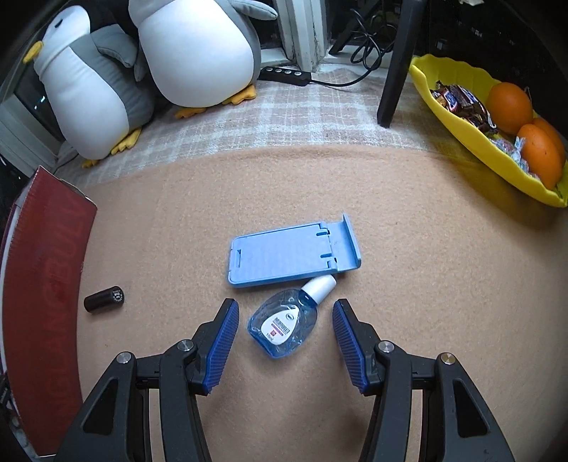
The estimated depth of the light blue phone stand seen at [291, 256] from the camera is 12.7 cm.
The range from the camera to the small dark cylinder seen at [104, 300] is 13.6 cm.
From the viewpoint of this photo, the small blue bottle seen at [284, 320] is 11.0 cm away.
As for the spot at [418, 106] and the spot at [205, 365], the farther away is the spot at [418, 106].
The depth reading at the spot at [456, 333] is 10.4 cm.
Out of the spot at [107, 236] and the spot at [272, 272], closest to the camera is the spot at [272, 272].
